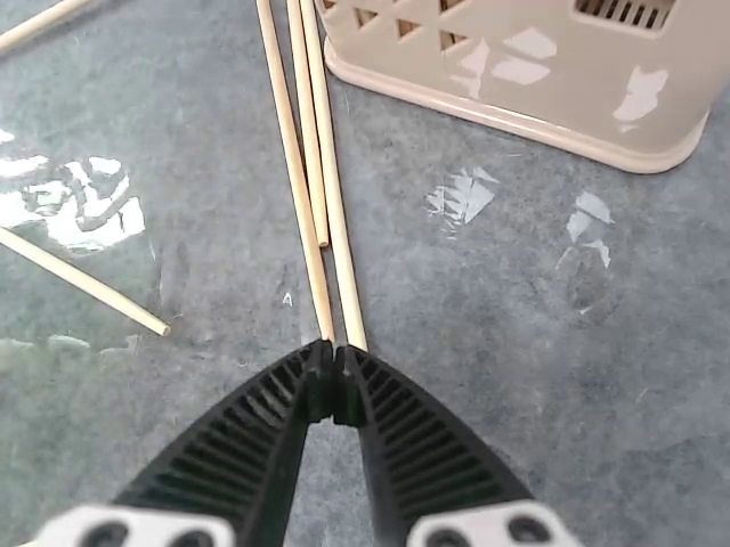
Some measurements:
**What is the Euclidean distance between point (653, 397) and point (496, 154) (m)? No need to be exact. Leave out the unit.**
0.10

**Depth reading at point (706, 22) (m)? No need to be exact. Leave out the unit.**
0.12

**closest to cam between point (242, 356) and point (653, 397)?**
point (653, 397)

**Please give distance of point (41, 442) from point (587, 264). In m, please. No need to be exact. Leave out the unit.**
0.20

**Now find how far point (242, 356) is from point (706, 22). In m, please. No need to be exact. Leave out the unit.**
0.17

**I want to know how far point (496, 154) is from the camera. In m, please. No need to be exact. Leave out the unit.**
0.19

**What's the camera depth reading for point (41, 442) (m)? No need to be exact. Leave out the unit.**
0.18

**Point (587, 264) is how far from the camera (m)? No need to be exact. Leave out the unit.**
0.17

